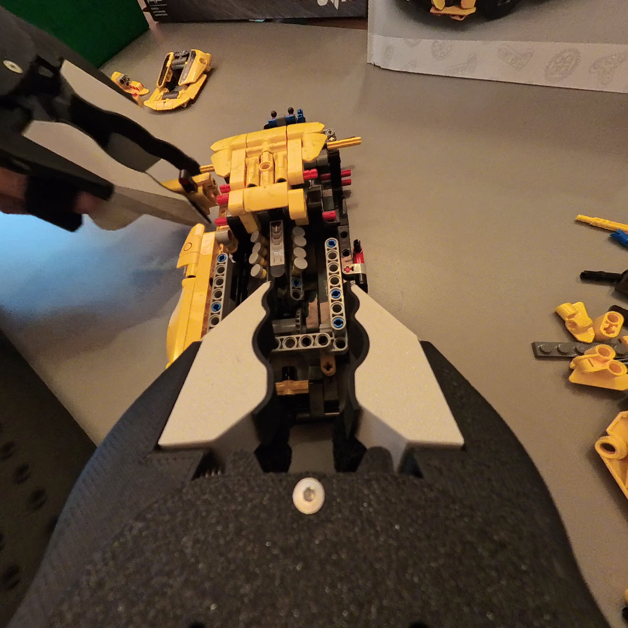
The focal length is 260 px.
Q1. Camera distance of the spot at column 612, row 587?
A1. Its depth is about 106 millimetres.

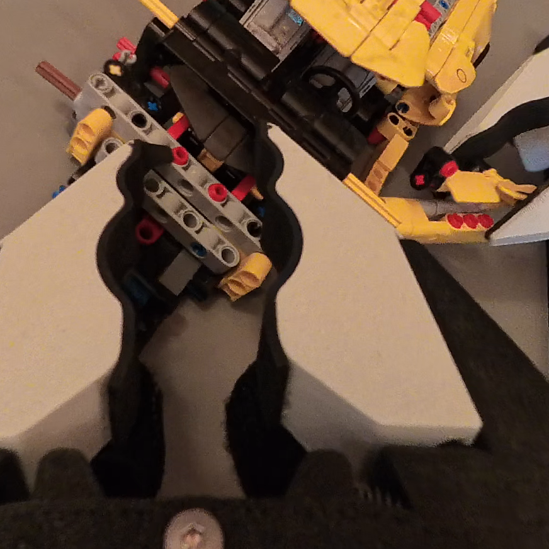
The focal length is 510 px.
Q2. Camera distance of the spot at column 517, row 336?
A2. Its depth is about 255 millimetres.

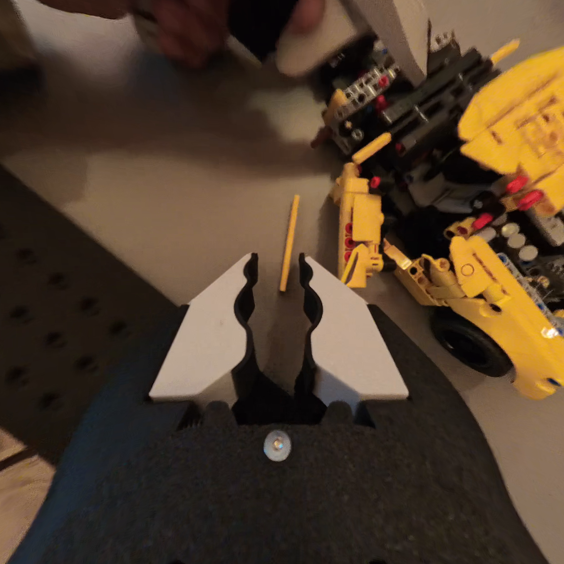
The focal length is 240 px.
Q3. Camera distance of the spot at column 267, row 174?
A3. Its depth is about 162 millimetres.

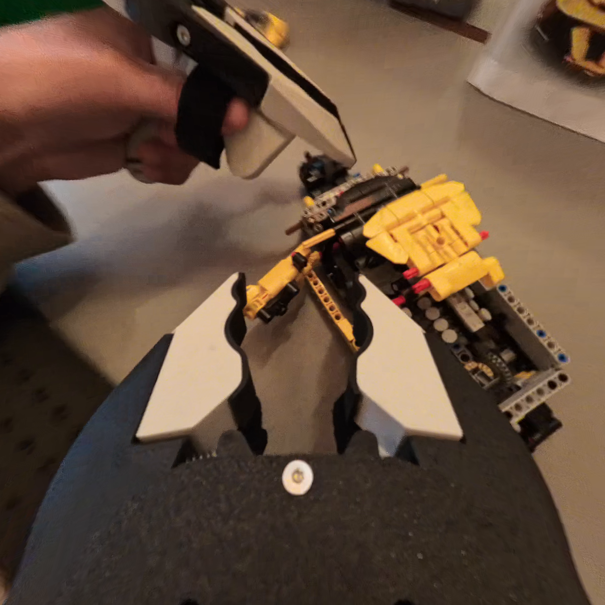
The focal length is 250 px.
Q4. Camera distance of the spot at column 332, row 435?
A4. Its depth is about 178 millimetres.

